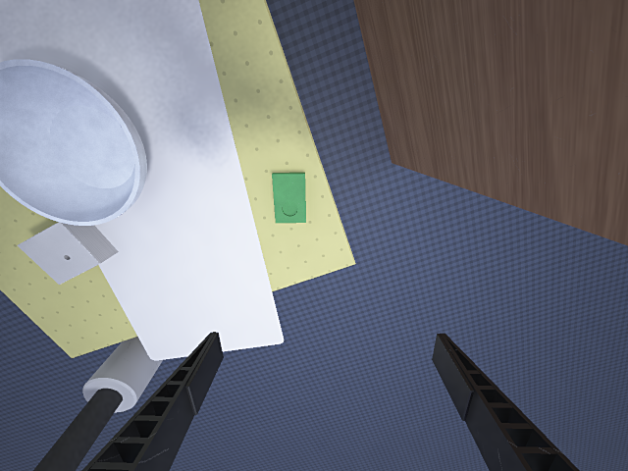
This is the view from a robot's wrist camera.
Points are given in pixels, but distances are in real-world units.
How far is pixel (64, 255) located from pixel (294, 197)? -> Approx. 30.2 centimeters.
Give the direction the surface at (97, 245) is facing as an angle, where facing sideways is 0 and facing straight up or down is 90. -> Approx. 0°.
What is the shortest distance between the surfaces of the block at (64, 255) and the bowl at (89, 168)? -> Approx. 1.4 centimeters.
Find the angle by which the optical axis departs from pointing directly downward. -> Approx. 23°.
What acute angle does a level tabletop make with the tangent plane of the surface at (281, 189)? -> Approx. 0°.
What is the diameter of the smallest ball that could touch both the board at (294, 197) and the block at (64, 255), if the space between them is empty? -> Approx. 23.1 centimeters.
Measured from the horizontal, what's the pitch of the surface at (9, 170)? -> Approx. 74°.
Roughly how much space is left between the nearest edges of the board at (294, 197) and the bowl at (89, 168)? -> Approx. 13.8 centimeters.
